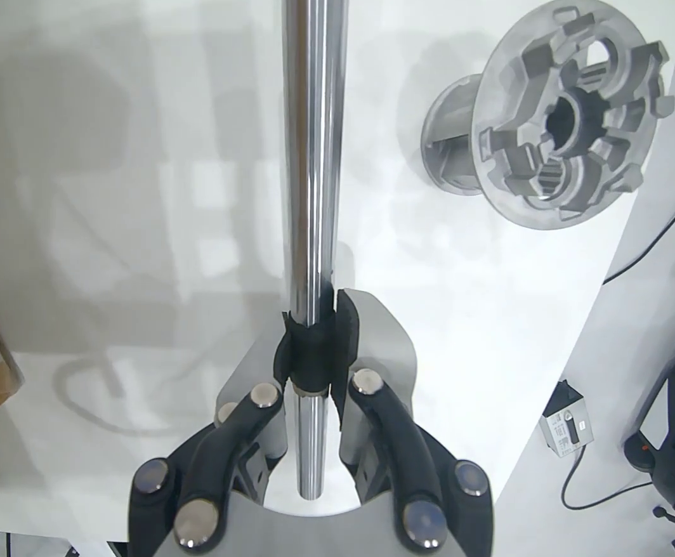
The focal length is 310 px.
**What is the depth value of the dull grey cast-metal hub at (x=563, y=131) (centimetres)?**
9

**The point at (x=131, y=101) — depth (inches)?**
5

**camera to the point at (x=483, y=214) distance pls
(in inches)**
6

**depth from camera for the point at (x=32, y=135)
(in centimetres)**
12

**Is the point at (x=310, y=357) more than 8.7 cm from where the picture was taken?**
Yes.

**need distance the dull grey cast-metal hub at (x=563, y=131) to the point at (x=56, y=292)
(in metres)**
0.21

